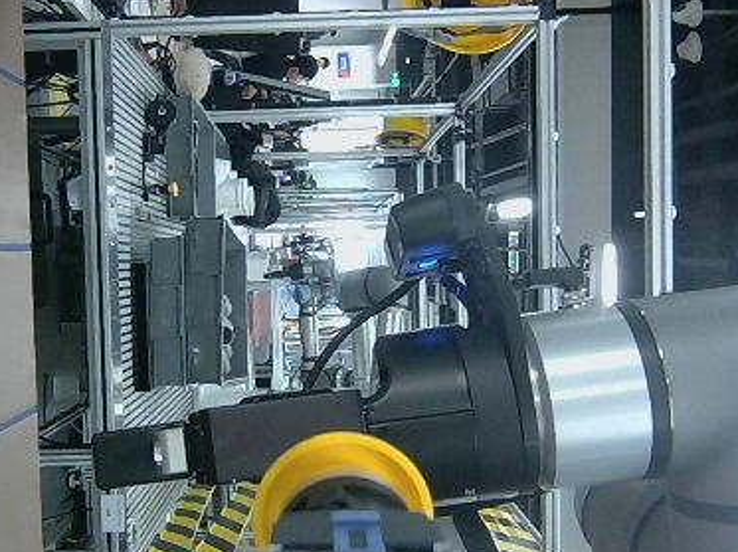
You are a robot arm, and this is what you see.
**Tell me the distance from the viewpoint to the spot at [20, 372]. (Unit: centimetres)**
120.6 cm

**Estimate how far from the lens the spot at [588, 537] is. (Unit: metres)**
0.528 m

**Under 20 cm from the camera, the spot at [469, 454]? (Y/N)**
N

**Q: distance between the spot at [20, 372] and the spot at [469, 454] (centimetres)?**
99.3 cm

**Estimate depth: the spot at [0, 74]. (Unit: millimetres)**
1189 mm

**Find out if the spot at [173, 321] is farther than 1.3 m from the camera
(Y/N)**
Y

